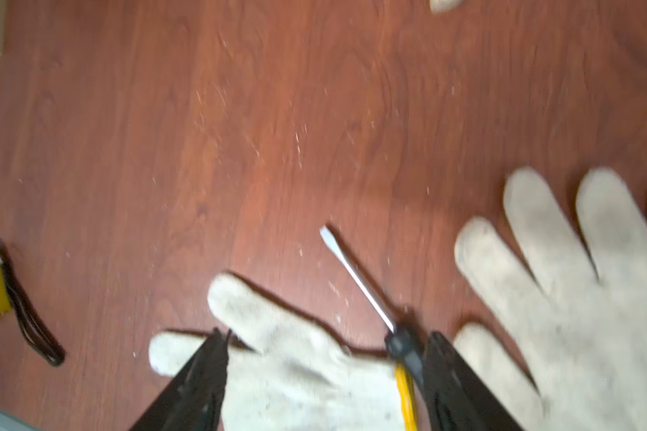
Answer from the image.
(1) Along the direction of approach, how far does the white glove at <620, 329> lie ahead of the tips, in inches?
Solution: 2.4 inches
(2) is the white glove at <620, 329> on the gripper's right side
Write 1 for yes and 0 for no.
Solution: 1
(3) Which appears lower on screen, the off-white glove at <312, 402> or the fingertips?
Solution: The off-white glove at <312, 402>
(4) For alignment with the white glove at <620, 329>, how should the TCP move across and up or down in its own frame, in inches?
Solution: Right 6.4 inches / down 2.5 inches
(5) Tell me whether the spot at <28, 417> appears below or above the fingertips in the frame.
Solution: Below
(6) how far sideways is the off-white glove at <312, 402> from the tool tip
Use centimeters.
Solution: Left 1.1 centimeters
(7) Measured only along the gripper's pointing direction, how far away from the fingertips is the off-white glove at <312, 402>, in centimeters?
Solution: 6.5 centimeters
